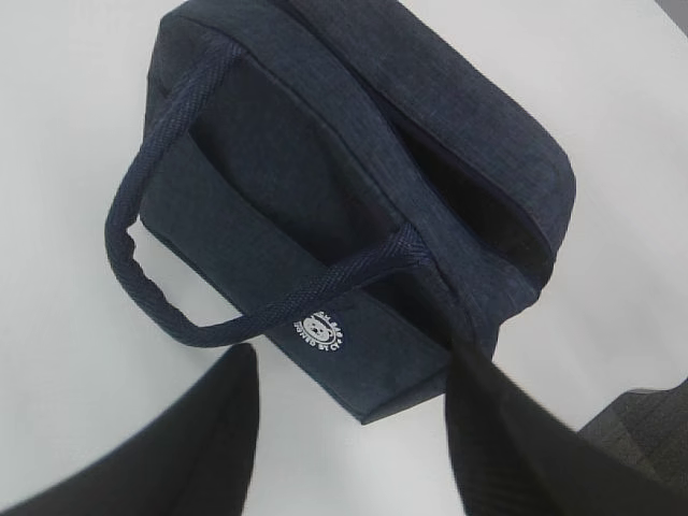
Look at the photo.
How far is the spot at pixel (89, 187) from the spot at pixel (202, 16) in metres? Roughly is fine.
0.19m
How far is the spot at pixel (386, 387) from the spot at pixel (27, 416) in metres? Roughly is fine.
0.21m
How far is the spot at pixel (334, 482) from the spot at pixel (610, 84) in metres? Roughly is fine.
0.50m
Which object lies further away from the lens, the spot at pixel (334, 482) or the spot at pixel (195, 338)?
the spot at pixel (334, 482)
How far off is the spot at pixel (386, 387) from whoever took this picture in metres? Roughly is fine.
0.31m
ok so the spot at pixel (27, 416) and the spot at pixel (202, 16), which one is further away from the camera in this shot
the spot at pixel (27, 416)
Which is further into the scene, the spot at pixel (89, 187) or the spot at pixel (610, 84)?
the spot at pixel (610, 84)
